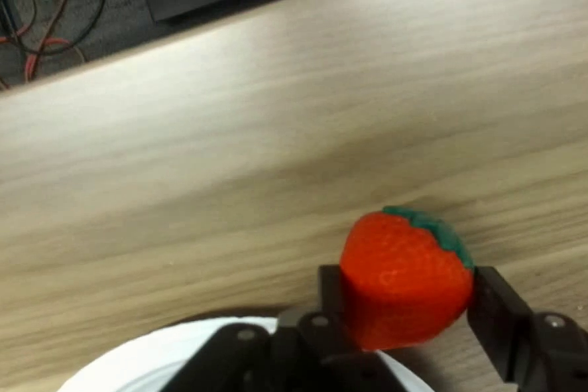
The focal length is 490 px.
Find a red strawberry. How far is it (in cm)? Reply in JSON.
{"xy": [402, 269], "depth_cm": 14.9}
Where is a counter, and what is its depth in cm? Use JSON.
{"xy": [59, 200], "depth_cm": 20.2}
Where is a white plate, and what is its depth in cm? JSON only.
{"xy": [125, 366], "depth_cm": 20.0}
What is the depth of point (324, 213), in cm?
20.3
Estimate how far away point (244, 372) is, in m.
0.105
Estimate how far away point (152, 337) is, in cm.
19.6
